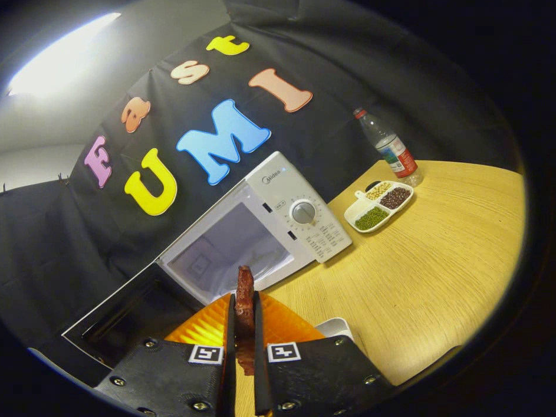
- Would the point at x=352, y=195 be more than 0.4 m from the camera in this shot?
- yes
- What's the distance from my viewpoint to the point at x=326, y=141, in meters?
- 0.727 m
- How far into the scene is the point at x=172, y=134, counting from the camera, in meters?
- 0.750 m
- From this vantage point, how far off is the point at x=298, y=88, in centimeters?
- 68.9 cm
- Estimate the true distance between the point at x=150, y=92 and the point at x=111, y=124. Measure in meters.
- 0.343 m
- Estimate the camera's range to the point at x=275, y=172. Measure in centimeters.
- 30.6 cm
